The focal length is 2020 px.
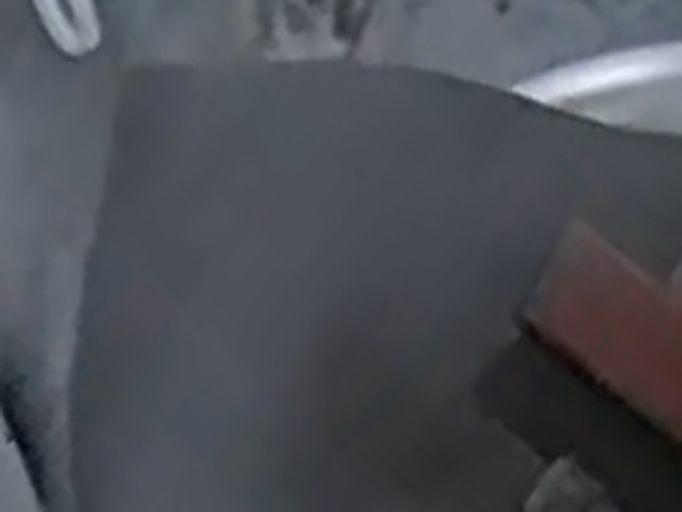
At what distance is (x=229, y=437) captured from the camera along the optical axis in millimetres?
902

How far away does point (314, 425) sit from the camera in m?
0.906

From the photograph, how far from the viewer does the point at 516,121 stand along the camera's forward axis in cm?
98.6

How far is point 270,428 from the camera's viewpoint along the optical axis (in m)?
0.902

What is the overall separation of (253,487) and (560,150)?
0.751 feet

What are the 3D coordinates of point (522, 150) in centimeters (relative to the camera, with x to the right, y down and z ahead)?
(8.8, -5.1, 97.6)

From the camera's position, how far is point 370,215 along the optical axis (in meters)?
0.947

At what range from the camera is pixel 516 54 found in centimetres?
155.2

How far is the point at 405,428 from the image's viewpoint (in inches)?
35.86

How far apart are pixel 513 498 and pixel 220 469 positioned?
130 millimetres

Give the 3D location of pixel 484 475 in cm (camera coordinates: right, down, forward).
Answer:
(6.4, 9.9, 90.4)

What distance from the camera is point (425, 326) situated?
92.7 centimetres

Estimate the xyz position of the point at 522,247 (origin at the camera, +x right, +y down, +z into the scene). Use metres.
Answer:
(0.085, -0.004, 0.945)

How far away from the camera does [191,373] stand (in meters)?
0.912
